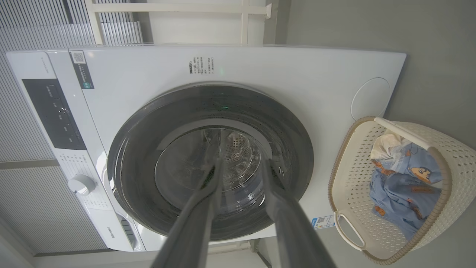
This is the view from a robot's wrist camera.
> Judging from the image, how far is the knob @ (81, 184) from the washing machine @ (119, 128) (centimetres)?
Just about 18.7 cm.
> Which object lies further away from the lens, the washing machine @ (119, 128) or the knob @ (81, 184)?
The knob is farther.
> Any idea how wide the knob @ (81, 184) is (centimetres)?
4.8 cm or so.
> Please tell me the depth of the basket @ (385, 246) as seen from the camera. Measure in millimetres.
I'd estimate 379 mm.
